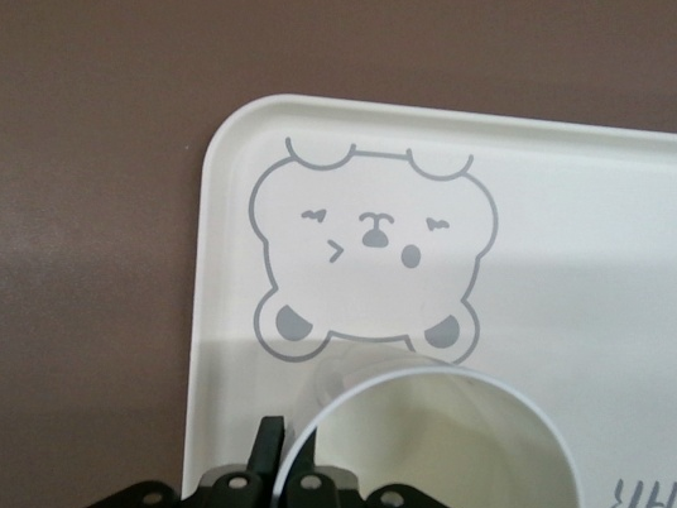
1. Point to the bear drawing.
<370, 254>
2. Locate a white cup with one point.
<452, 475>
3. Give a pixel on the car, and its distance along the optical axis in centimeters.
No car visible.
